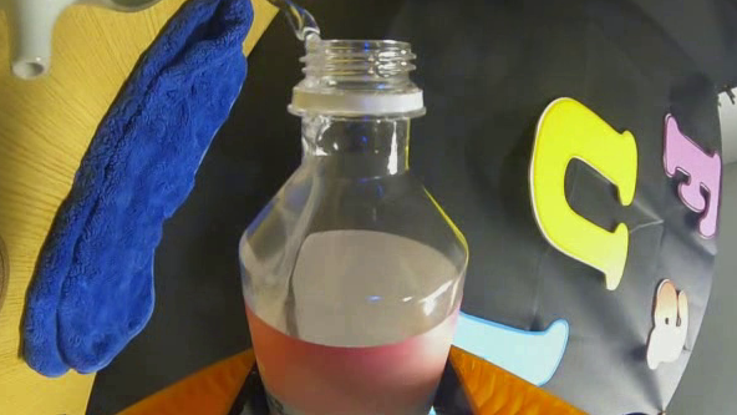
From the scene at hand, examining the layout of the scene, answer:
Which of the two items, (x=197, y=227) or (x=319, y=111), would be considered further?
(x=197, y=227)

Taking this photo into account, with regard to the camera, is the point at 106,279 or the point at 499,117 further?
the point at 499,117

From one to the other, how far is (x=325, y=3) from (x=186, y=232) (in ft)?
1.432

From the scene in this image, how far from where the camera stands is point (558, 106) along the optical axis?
2.044ft

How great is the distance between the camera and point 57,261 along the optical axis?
0.181 meters

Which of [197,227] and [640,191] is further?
[640,191]

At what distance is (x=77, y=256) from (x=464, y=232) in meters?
0.459

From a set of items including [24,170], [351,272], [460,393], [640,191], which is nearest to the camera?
[351,272]

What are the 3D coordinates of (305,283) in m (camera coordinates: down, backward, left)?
(0.019, -0.083, 0.013)

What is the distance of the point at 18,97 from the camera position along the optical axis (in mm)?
114

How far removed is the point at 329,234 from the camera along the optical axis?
0.284 ft

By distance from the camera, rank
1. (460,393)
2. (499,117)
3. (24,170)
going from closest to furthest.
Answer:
(460,393)
(24,170)
(499,117)

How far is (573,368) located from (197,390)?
0.677 m

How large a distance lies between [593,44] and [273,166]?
0.750 metres

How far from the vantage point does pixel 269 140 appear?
489 mm

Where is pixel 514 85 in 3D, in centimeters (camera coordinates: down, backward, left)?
(-22.6, -60.7, -24.8)

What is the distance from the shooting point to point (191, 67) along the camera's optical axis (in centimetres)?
22.8

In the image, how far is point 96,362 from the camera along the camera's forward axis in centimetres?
22.0

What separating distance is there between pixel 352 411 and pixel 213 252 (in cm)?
39.3

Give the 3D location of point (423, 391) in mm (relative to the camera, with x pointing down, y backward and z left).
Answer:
(60, -103, -16)

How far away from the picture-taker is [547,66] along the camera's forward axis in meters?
0.645

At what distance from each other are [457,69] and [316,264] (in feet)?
1.898

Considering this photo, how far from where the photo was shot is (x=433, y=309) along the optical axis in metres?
0.088
